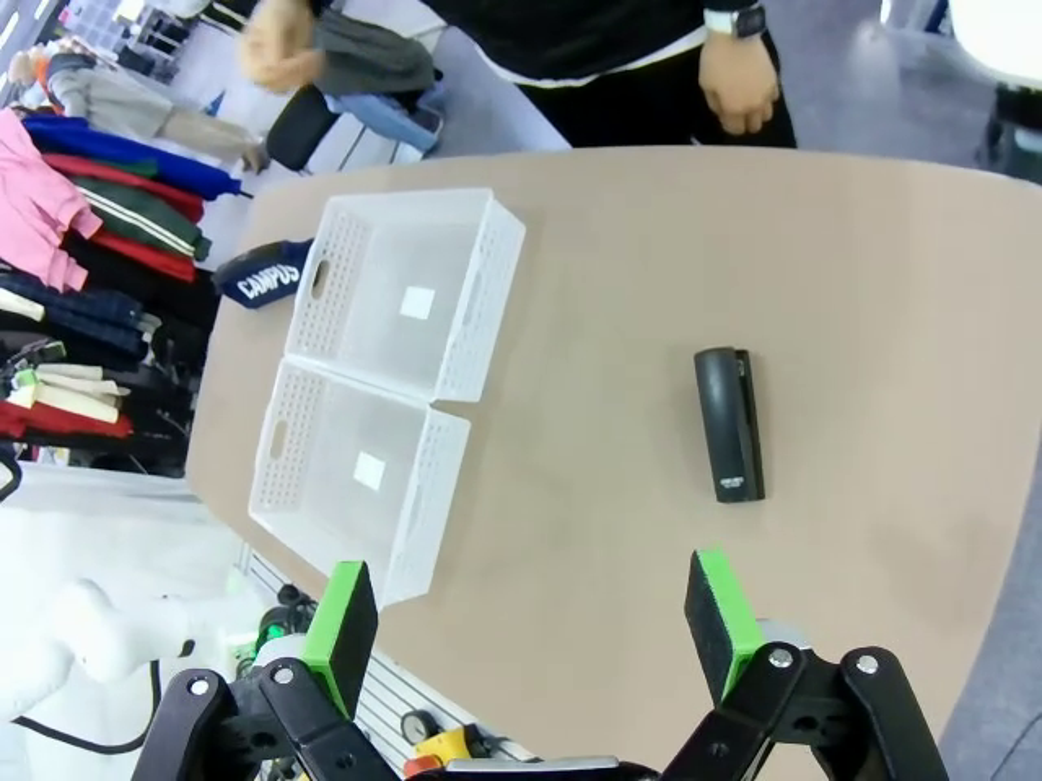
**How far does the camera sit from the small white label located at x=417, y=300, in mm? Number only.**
683

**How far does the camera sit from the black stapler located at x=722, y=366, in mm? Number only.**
409

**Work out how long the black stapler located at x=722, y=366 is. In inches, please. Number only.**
4.4

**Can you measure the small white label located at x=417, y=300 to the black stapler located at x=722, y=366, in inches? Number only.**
15.5

